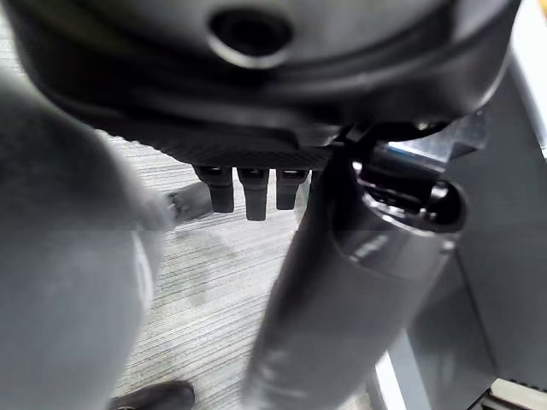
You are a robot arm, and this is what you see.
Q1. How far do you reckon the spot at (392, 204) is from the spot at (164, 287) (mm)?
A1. They're about 569 millimeters apart.

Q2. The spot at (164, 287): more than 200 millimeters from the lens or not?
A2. yep

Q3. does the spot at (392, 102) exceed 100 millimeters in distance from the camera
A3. nope

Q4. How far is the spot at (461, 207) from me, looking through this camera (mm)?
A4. The camera is 63 millimeters from the spot at (461, 207).

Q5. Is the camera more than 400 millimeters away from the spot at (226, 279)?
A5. yep

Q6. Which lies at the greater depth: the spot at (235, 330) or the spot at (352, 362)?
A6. That's the spot at (235, 330).

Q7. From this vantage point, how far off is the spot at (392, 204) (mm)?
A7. Looks like 62 millimeters.

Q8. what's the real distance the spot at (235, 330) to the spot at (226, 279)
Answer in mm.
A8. I'd say 114 millimeters.

